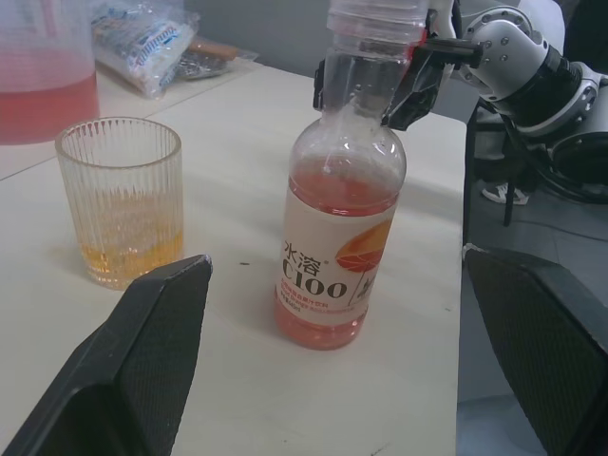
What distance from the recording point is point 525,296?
7.4 cm

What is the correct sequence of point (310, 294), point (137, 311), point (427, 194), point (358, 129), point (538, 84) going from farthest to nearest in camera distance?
point (427, 194) > point (538, 84) > point (310, 294) > point (358, 129) > point (137, 311)

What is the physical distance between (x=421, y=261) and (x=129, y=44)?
0.471m

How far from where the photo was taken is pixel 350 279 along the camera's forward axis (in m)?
0.213

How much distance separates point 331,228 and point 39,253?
0.212 m

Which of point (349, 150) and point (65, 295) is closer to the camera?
point (349, 150)

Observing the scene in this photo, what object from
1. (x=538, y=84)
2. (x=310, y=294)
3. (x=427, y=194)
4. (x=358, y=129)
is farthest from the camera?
(x=427, y=194)

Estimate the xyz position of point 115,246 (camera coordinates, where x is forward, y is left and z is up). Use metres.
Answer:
(0.232, 0.116, -0.012)

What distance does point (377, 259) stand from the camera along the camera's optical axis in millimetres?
216

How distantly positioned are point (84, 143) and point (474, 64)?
230 mm

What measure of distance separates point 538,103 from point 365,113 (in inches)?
7.52

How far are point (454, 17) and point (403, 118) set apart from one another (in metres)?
0.086

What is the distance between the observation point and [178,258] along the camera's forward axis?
265 mm

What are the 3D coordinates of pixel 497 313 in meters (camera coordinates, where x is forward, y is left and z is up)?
(0.084, -0.044, -0.019)

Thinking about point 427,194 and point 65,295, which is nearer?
point 65,295

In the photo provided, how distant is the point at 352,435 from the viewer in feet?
0.650

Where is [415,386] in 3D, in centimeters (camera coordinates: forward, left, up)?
(22.9, -6.9, -9.8)

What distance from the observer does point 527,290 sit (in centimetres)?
7.3

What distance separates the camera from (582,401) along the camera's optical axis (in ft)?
0.199

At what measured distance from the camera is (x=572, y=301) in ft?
0.214

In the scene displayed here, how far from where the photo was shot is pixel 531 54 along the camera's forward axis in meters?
0.265

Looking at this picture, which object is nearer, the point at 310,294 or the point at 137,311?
the point at 137,311

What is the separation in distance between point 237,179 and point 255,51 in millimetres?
516
